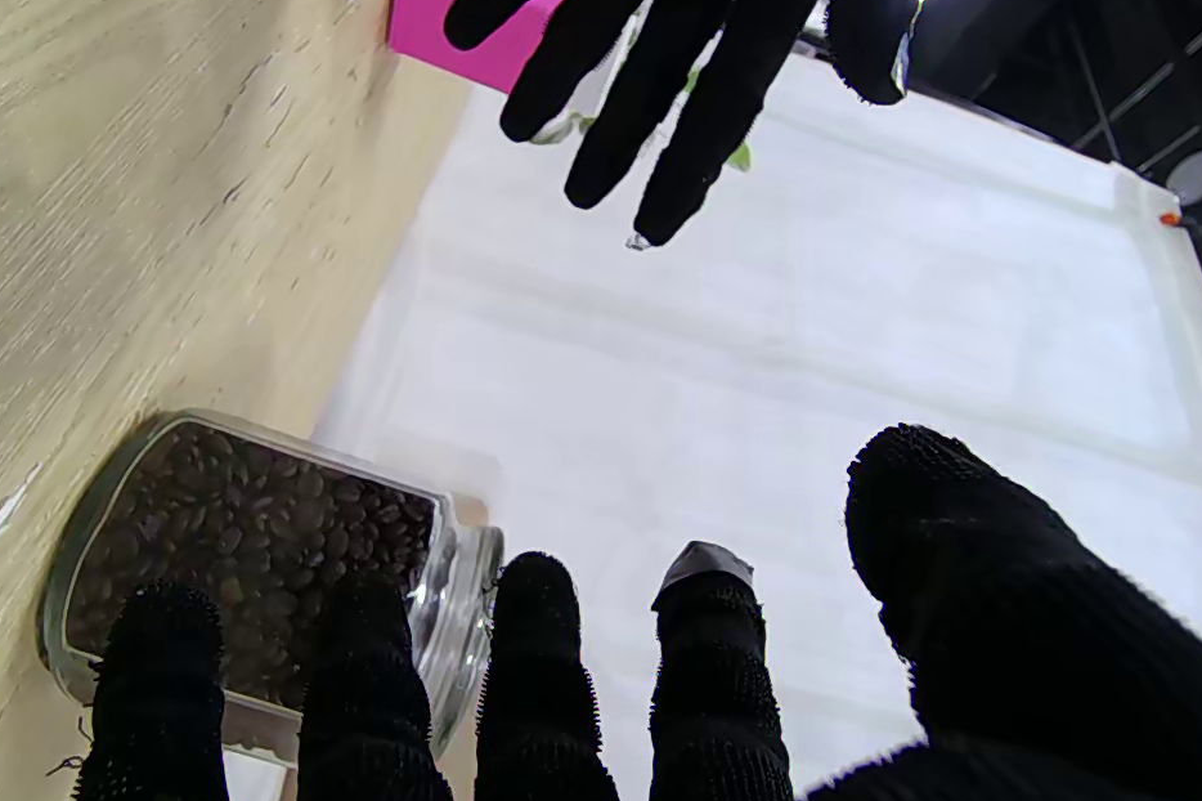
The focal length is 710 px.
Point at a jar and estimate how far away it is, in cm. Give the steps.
Pixel: (225, 510)
Opposite edges: (228, 746), (319, 447)
Apparent size = √((319 - 228)² + (746 - 447)²) = 313 px
Actual size ≈ 11.1 cm
Depth = focal length · actual size / apparent size = 710 · 11.1 / 313 = 25.2 cm
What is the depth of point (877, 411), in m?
0.796
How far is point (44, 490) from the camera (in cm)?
21.1
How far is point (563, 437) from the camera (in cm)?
71.8
